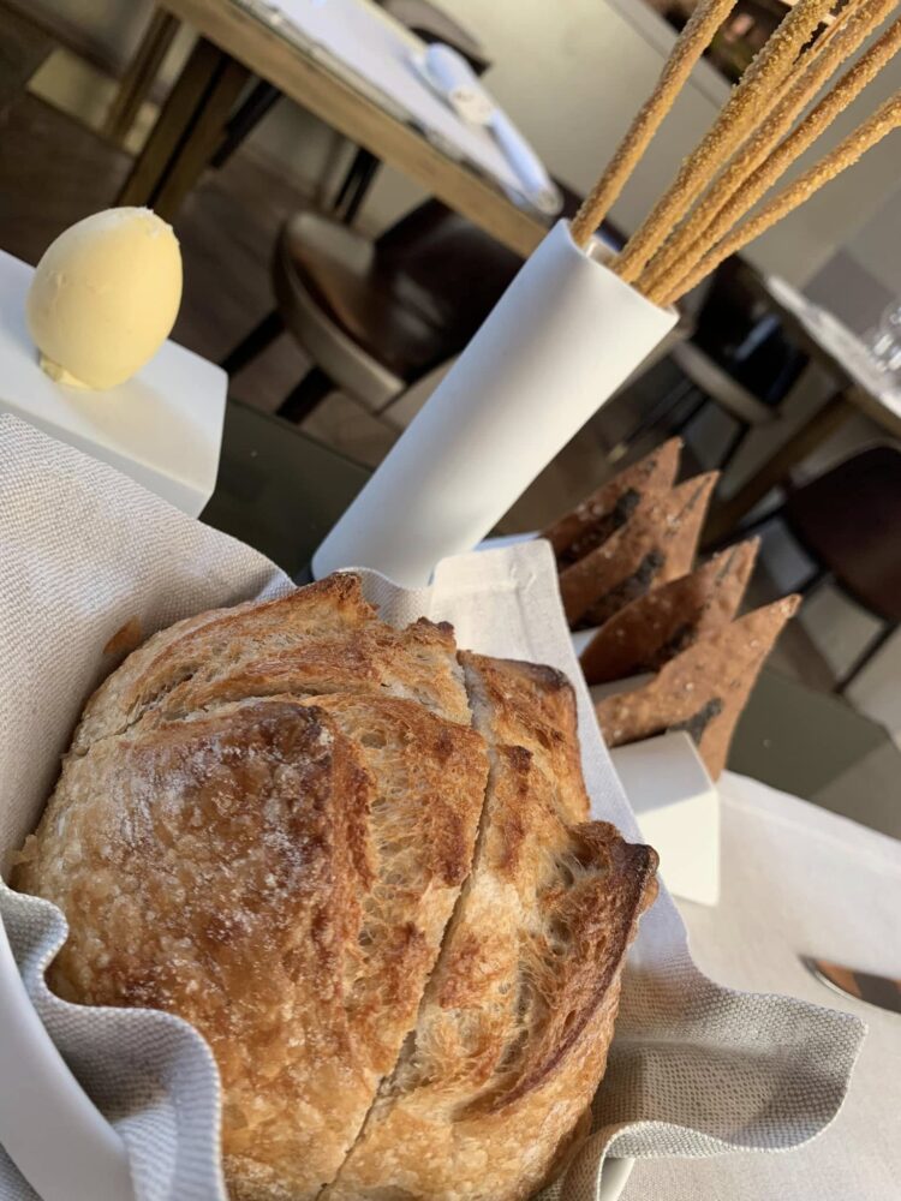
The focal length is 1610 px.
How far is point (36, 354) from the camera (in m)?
0.47
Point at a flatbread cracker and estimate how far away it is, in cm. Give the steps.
Pixel: (700, 687)
Endpoints: (609, 745), (799, 603)
Span in the image = √((799 − 609)² + (745 − 603)²) = 237 px
Real span ≈ 7.9 cm
Distance from the camera = focal length × real span / span in the image = 1610 × 7.9 / 237 = 53.7 cm
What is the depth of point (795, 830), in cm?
61.0
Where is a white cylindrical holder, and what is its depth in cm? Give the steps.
Pixel: (500, 412)
Endpoints: (323, 574), (619, 279)
Span in the image = √((619 − 323)² + (574 − 279)²) = 418 px
Real span ≈ 12.5 cm
Distance from the camera = focal length × real span / span in the image = 1610 × 12.5 / 418 = 48.1 cm
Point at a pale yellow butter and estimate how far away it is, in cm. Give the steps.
Pixel: (106, 297)
Endpoints: (60, 381), (149, 210)
Span in the image = √((149 − 60)² + (381 − 210)²) = 193 px
Real span ≈ 5.6 cm
Distance from the camera = focal length × real span / span in the image = 1610 × 5.6 / 193 = 46.7 cm
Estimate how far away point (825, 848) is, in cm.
61.3
